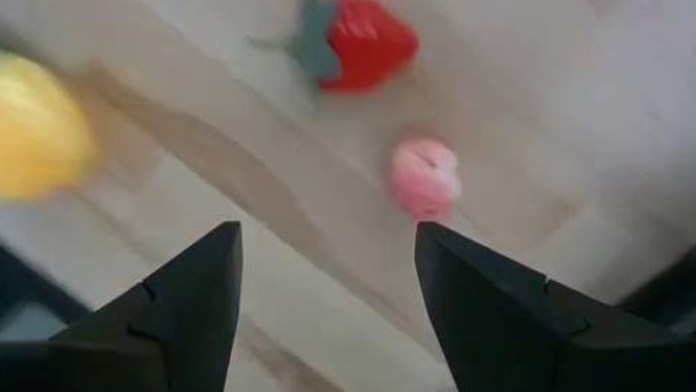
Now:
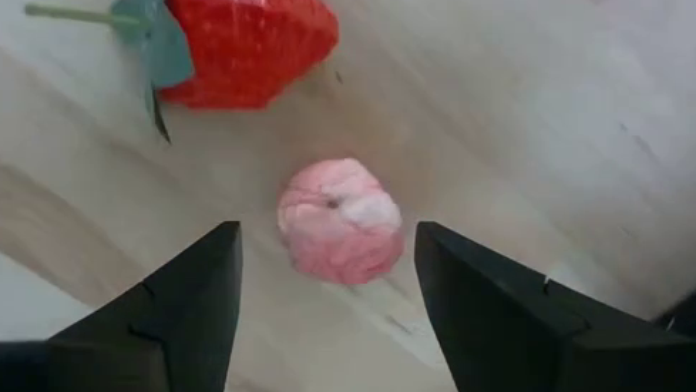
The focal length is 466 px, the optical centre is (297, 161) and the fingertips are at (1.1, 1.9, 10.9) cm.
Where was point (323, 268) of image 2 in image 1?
[416, 208]
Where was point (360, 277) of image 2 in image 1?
[440, 215]
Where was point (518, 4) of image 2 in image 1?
[544, 20]
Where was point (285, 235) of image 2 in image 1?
[391, 185]
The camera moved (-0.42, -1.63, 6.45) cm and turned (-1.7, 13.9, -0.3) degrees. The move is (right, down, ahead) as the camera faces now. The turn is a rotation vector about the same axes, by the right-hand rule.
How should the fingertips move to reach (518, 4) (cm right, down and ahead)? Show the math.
In image 1: (544, 20)
Lens distortion: small
Without the rotation = (544, 20) rotated by (1.7, -13.9, 0.3) degrees = (416, 19)
Disparity in x = 416 - 518 = -102 px
Pixels from centre = 416 - 297 = 119 px
Depth = (focal length × move right - pixels from centre × move ahead) / disparity = (466 × (-0.42) - 119 × 6.45) / (-102) = (-195.72 - 767.55) / (-102) = -963.27 / (-102) = 9.4 cm
Right of the camera = (x - centre x) × depth / focal length = (518 - 297) × 9.4 / 466 = 4.5 cm
Down from the camera = (y - centre y) × depth / focal length = (4 - 161) × 9.4 / 466 = -3.2 cm
Offset = (right, down, depth) - fingertips = (4.5, -3.2, 9.4) - (1.1, 1.9, 10.9) = (3.4, -5.1, -1.5) cm
If I closed now, would that point be between the fingertips? no
